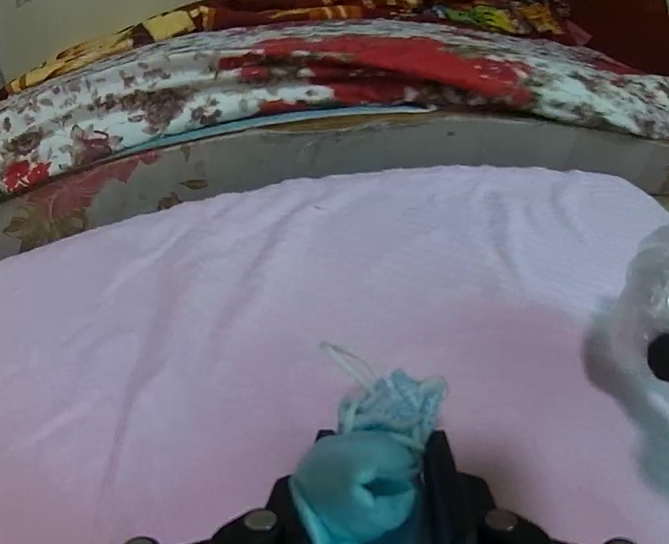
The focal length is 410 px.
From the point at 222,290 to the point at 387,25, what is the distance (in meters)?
0.747

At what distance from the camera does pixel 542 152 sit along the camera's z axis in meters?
0.420

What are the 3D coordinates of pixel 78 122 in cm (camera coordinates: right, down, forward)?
(-23.7, -14.7, 30.7)

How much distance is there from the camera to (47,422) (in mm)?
156

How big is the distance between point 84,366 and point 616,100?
0.627 meters

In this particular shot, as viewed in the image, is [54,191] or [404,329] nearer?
[404,329]

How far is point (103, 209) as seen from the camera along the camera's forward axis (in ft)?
1.126

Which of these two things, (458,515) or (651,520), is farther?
(651,520)

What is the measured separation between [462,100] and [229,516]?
1.325 ft

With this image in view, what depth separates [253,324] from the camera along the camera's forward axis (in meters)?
0.202

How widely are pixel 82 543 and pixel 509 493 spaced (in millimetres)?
173

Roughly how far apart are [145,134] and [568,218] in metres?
0.358

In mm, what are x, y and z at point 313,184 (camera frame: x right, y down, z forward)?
(-17, -68, 313)

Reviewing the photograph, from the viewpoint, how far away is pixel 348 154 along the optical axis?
1.237ft

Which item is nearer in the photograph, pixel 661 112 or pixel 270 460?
pixel 270 460

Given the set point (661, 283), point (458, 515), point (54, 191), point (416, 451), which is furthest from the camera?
point (54, 191)

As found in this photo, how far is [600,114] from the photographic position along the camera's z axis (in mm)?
403

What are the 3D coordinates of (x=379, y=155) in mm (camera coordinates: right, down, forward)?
(41, -114, 385)

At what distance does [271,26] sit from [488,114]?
59.2cm

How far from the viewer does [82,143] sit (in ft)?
1.013

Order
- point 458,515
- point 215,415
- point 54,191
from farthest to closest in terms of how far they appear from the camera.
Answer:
point 54,191, point 215,415, point 458,515

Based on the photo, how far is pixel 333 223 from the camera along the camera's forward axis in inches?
10.60

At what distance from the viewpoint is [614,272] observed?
0.750ft
